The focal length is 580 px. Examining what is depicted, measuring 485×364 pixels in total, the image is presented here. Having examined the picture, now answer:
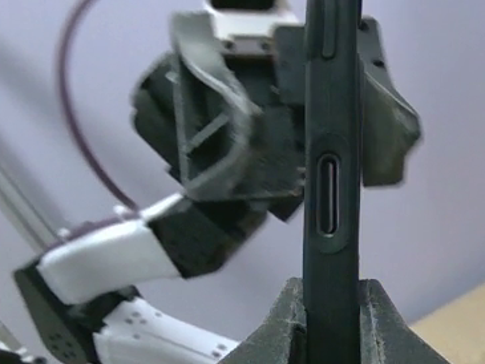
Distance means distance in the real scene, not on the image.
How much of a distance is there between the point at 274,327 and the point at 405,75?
2.230 feet

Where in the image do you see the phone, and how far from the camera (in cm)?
(331, 101), 13.0 cm

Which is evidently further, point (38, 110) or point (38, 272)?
point (38, 110)

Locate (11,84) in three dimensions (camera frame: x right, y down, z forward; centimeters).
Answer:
(-29.1, -12.3, 81.3)

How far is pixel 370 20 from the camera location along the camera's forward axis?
336 mm

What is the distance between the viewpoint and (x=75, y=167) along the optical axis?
0.824m

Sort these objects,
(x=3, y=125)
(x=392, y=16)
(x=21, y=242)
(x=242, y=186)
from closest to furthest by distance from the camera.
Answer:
(x=242, y=186)
(x=392, y=16)
(x=3, y=125)
(x=21, y=242)

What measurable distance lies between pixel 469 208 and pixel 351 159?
0.691 metres

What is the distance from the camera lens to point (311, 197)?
4.91 inches

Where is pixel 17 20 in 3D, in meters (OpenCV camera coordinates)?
(-0.273, -0.199, 0.792)

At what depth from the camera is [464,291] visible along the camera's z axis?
2.552ft

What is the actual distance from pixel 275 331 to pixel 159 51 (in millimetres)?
703

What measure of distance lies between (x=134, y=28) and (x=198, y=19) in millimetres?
472

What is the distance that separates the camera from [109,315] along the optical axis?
603 millimetres

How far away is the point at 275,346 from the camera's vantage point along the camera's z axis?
0.313ft

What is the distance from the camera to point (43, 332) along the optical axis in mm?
616

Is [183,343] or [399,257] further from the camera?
[399,257]

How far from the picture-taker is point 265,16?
1.165ft
